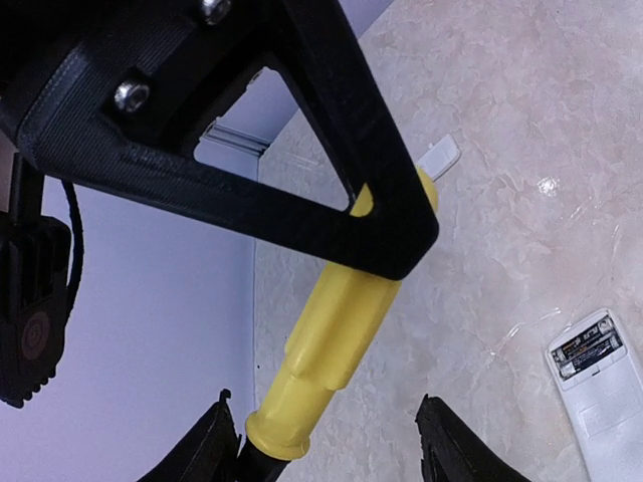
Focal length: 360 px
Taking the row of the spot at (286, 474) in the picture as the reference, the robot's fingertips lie above it.
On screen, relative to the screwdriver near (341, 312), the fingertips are lower.
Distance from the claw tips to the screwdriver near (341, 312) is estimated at 0.04 metres.
